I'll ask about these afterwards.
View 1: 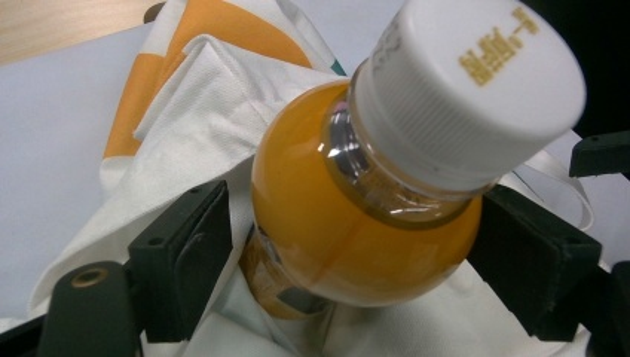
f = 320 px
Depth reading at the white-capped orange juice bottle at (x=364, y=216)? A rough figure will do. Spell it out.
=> six centimetres
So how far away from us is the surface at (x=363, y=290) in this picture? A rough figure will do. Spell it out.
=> seven centimetres
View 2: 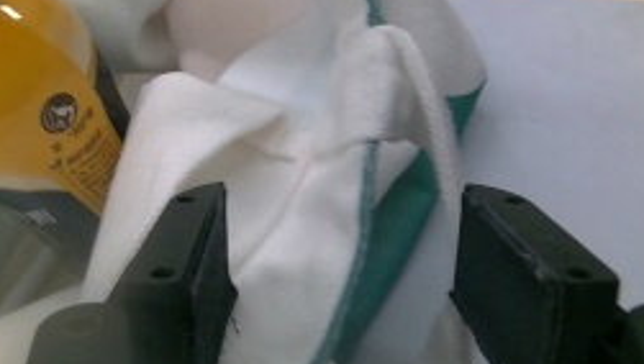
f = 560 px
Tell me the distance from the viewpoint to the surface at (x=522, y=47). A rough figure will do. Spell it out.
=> twenty-eight centimetres
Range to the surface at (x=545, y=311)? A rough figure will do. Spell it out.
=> seven centimetres
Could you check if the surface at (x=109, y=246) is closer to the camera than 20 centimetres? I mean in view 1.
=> yep
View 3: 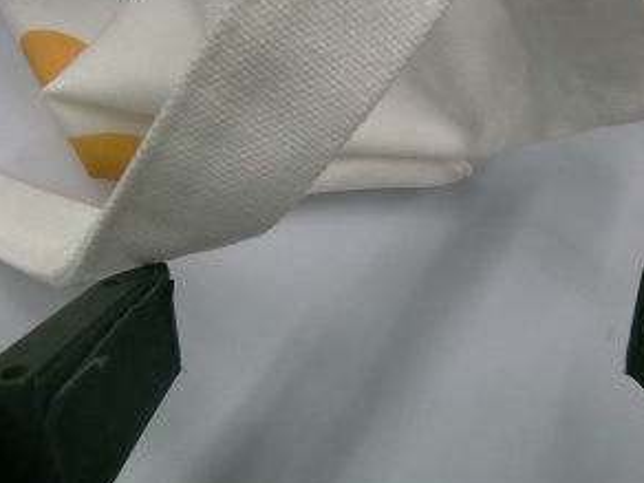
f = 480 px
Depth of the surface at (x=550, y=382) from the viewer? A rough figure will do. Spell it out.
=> sixteen centimetres
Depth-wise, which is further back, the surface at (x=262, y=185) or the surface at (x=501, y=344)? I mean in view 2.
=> the surface at (x=262, y=185)
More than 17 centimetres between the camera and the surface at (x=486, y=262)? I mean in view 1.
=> nope
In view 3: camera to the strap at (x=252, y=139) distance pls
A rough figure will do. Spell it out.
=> seven centimetres
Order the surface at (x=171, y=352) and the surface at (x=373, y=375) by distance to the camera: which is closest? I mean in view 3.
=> the surface at (x=171, y=352)
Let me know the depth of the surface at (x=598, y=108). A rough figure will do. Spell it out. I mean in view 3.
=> sixteen centimetres
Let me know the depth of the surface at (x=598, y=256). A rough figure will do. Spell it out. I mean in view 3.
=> nineteen centimetres
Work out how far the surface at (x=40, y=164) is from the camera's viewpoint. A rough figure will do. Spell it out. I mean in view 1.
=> eighteen centimetres
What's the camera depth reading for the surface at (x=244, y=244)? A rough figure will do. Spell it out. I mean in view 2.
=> thirteen centimetres
